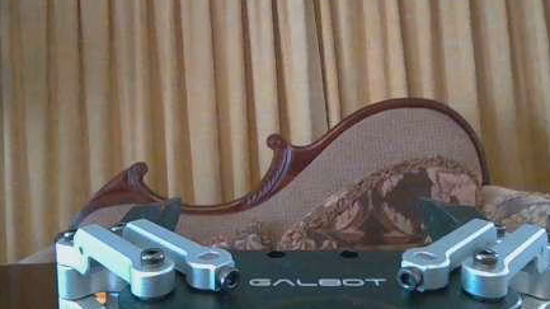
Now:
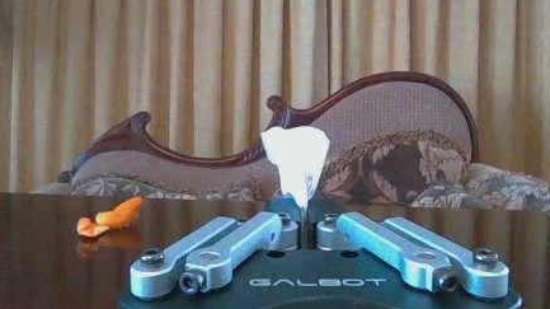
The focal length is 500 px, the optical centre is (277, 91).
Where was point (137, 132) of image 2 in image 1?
[135, 184]
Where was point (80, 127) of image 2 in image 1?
[76, 184]
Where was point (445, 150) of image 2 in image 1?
[455, 175]
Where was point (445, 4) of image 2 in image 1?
[436, 27]
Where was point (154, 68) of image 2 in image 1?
[148, 116]
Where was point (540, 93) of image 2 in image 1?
[542, 107]
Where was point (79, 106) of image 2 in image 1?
[73, 162]
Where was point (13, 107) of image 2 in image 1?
[5, 169]
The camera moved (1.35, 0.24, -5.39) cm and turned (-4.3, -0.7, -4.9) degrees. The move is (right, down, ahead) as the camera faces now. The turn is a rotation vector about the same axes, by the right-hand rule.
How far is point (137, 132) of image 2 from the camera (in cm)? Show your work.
Same point in image 1: (135, 184)
Lens distortion: small
Without the rotation = (135, 184) rotated by (4.3, 0.7, 4.9) degrees = (137, 133)
Disparity in y = 133 - 132 = 1 px, too small to triangulate
Estimated depth ≈ 206.6 cm
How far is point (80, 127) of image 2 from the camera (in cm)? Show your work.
Same point in image 1: (76, 184)
Lens distortion: small
Without the rotation = (76, 184) rotated by (4.3, 0.7, 4.9) degrees = (79, 128)
Disparity in x = 79 - 80 = -1 px, too small to triangulate
Estimated depth ≈ 263.7 cm
